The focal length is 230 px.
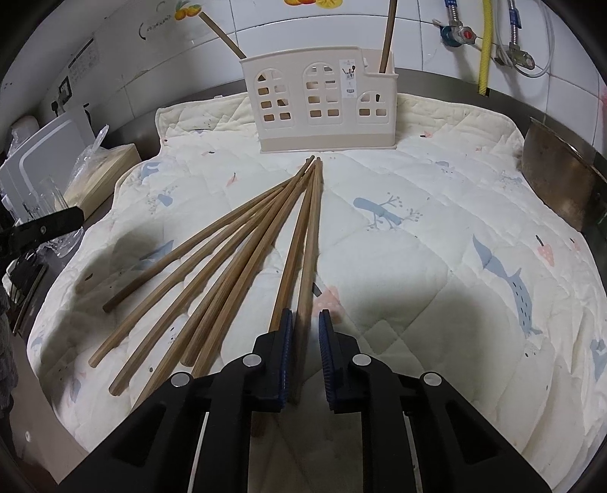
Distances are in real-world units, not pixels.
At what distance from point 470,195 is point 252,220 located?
222 mm

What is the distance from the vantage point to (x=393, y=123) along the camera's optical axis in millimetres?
255

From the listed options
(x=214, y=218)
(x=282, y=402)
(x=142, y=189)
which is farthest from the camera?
(x=142, y=189)

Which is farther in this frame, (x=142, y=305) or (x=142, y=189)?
(x=142, y=189)

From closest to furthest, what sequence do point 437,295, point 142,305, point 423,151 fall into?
point 437,295, point 142,305, point 423,151

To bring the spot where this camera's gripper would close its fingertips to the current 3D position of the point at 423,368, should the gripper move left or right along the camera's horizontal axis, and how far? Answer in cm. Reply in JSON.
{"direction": "right", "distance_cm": 6.2}

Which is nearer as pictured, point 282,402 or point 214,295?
point 282,402

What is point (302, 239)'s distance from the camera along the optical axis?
0.569ft

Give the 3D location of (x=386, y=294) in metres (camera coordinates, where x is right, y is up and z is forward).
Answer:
(0.051, -0.022, 0.135)

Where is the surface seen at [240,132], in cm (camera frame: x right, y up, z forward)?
(-11.5, 23.2, 37.5)

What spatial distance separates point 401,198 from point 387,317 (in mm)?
122

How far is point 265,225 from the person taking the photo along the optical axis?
0.615 ft

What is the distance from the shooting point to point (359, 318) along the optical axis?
127 millimetres

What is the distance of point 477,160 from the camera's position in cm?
25.0

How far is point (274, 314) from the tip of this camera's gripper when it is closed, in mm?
18

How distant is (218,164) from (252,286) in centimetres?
23.4

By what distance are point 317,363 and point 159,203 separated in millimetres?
273

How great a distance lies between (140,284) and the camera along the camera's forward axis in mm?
165

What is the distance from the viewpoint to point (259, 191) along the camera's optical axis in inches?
9.25

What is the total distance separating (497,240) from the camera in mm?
148

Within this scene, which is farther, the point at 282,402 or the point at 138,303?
the point at 138,303

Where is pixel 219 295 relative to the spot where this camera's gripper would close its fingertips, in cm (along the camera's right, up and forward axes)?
(-5.5, 1.2, 1.3)

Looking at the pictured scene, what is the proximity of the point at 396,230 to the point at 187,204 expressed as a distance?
0.22 metres

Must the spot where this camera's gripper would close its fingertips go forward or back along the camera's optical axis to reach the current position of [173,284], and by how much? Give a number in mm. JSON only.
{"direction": "forward", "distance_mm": 33}

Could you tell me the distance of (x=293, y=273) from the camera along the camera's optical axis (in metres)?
0.15

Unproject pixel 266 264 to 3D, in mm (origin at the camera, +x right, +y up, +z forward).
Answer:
(-26, -5, 163)

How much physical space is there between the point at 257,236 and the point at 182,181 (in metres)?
0.19
